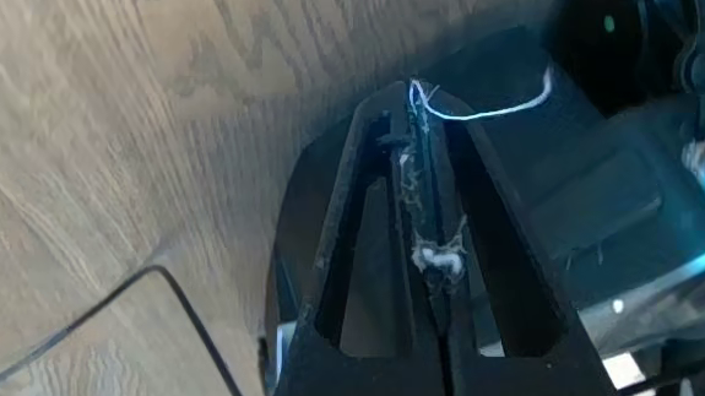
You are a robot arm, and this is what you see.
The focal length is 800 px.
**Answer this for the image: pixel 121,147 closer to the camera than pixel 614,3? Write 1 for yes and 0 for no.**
0

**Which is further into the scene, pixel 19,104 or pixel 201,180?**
pixel 201,180

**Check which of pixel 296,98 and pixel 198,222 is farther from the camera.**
pixel 198,222

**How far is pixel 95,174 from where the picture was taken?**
558 mm

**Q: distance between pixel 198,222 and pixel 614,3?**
367 mm

